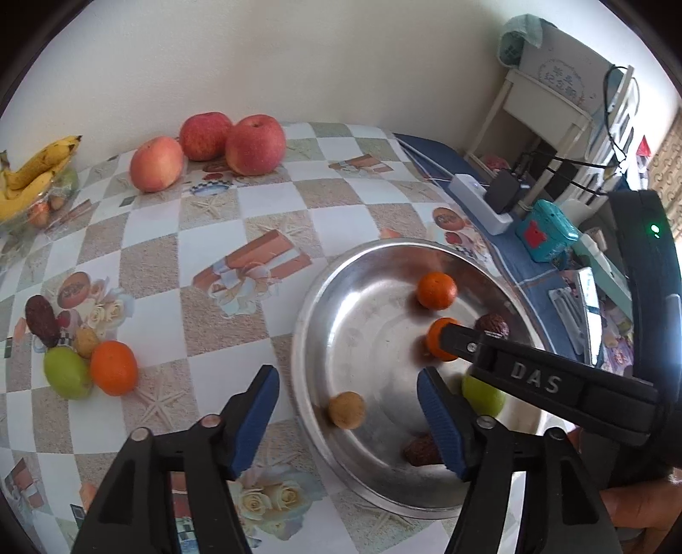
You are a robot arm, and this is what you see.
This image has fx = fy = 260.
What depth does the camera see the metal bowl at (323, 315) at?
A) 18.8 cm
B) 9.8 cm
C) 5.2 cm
A)
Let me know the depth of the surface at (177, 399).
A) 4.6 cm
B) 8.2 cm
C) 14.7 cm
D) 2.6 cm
C)
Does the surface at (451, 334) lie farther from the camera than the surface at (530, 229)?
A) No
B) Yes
A)
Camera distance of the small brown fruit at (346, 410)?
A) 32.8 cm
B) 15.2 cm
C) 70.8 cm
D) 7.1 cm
B)
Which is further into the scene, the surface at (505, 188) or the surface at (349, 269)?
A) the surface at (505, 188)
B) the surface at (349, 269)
A)
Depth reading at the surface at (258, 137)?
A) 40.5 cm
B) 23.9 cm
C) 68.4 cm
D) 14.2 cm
B)
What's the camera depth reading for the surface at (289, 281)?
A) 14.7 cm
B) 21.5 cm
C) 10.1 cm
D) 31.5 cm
B)
